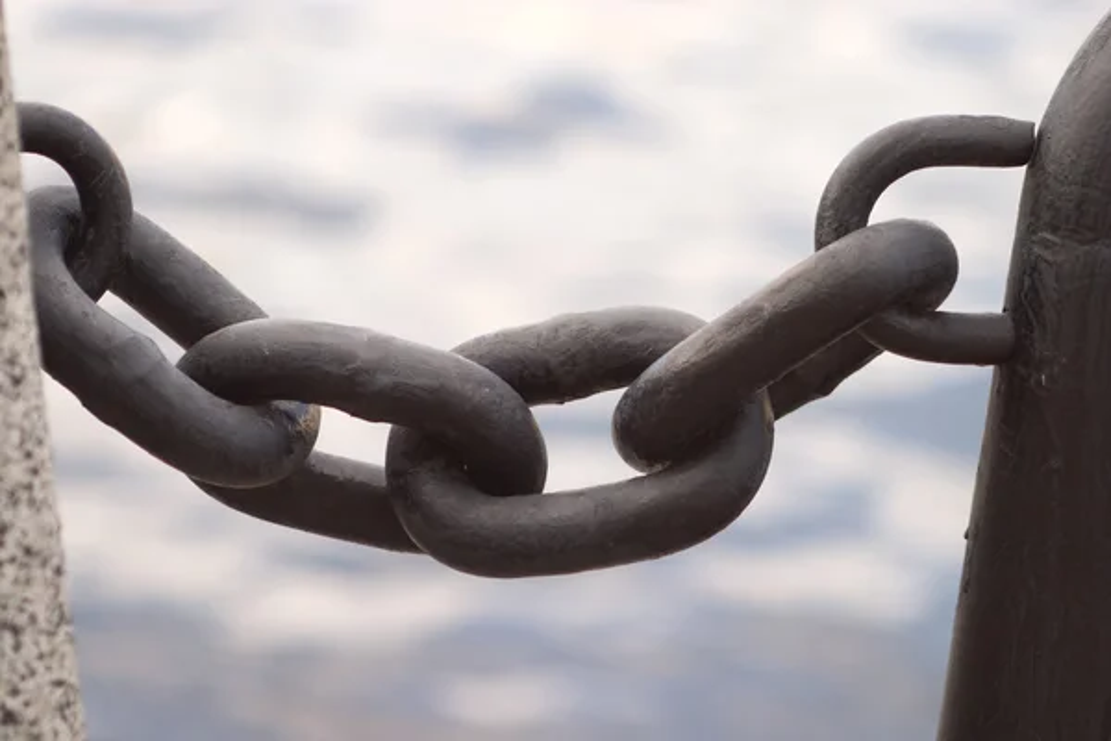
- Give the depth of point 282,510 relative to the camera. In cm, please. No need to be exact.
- approx. 153 cm
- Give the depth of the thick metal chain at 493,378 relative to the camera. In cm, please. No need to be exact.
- approx. 147 cm
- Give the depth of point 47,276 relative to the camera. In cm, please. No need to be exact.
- approx. 143 cm
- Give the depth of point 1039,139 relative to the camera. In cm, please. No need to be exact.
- approx. 155 cm
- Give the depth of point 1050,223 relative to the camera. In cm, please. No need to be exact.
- approx. 153 cm
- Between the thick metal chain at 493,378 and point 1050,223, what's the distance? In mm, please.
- approx. 318 mm
